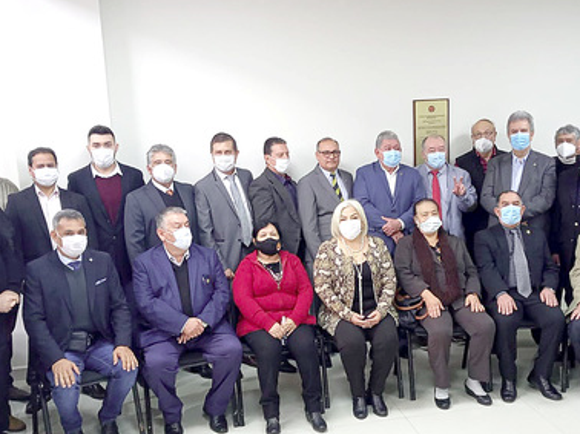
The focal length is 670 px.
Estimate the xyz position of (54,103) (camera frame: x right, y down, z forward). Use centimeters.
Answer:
(-171, -82, 510)

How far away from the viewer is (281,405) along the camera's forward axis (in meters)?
4.34

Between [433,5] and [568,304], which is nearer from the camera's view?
[568,304]

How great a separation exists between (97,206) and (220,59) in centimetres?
160

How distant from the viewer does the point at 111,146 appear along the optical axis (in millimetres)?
4677

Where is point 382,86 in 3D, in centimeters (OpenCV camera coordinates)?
(79, -109, 566)

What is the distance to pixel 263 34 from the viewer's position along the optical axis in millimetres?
5467

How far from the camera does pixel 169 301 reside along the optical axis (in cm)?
409

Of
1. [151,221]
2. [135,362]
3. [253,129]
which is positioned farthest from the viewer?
[253,129]

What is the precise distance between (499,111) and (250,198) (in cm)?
247

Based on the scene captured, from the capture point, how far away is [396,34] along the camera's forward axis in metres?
5.65

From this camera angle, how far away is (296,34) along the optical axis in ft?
18.1

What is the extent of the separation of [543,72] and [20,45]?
4.26 meters

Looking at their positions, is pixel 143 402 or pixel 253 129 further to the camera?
pixel 253 129

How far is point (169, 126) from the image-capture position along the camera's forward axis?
5.40m

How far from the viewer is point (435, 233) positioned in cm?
446

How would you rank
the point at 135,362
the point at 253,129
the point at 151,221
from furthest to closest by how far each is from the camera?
the point at 253,129 > the point at 151,221 > the point at 135,362

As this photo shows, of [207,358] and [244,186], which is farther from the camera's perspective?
[244,186]

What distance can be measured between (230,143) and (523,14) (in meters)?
2.91

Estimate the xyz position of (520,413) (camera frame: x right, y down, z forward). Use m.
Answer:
(1.44, 1.23, 4.00)

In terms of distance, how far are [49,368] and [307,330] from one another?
4.89ft

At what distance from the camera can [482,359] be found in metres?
4.21

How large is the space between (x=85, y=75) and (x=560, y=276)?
150 inches
